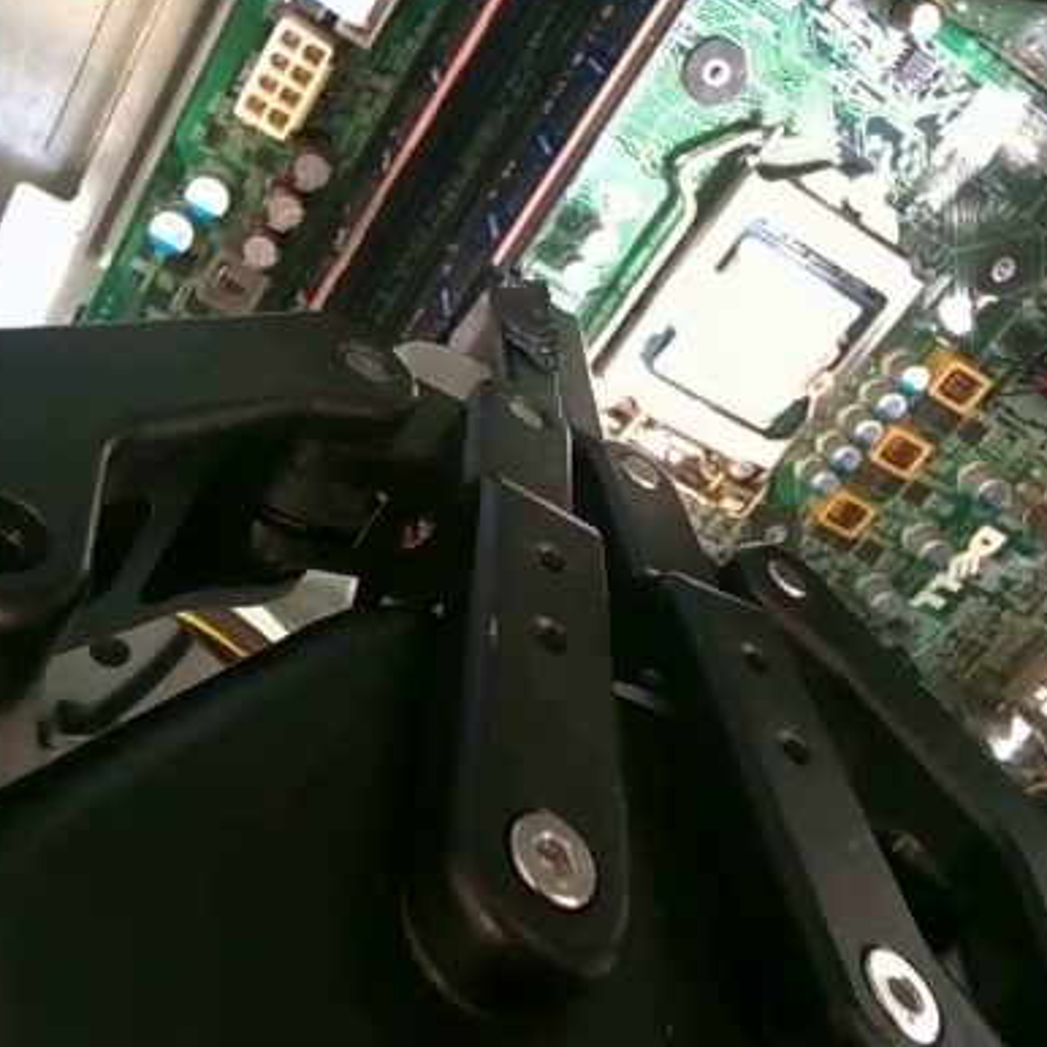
When the square processor socket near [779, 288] is moved to the motherboard near [947, 261], does it go right or left in the photo?
Right
Would you say the square processor socket is wider than 80 millimetres?
No
